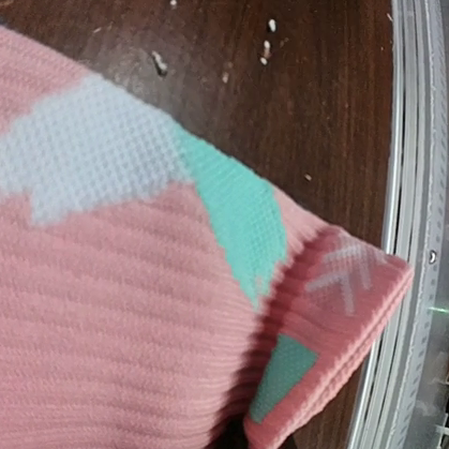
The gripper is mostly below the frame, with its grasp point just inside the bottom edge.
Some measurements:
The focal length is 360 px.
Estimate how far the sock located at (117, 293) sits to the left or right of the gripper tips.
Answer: Left 0.024 m
